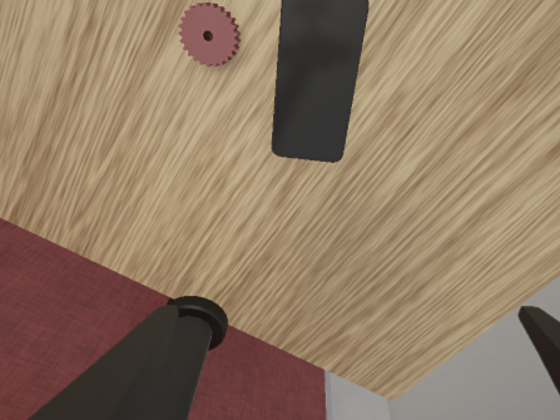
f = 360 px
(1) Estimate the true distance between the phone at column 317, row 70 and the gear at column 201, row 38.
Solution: 0.106 m
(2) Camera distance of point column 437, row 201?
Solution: 0.396 m
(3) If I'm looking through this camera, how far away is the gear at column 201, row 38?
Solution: 0.318 m
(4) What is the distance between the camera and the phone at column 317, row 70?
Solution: 0.331 m
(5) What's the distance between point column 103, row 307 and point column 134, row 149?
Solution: 0.380 m
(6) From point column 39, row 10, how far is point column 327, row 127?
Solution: 0.276 m
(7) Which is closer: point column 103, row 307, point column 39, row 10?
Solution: point column 39, row 10
